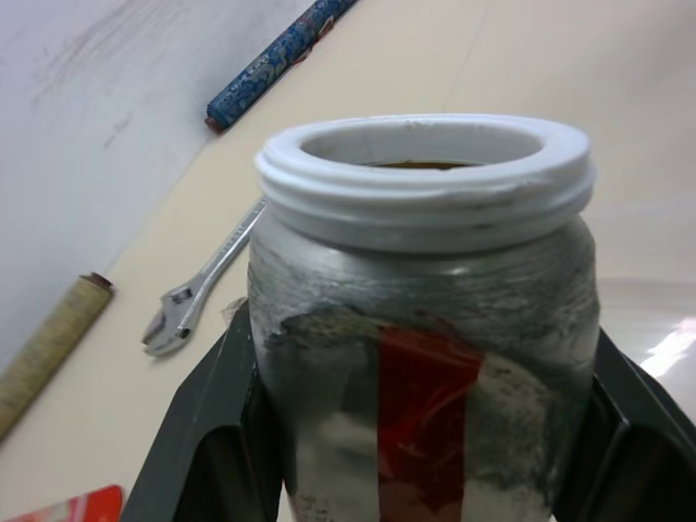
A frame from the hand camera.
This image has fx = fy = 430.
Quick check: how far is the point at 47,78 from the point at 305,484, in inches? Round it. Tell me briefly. Approximately 26 in.
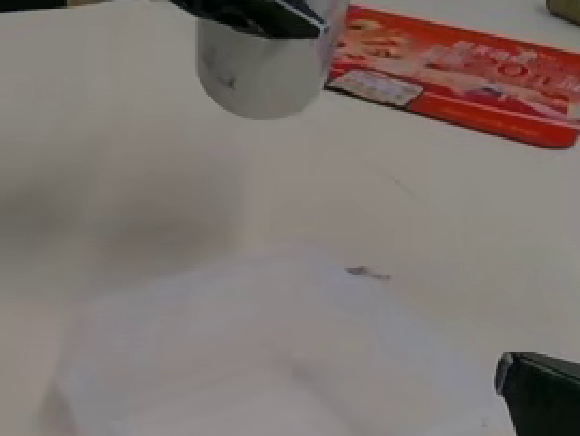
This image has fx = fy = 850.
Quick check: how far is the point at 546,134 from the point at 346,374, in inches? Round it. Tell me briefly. Approximately 12 in.
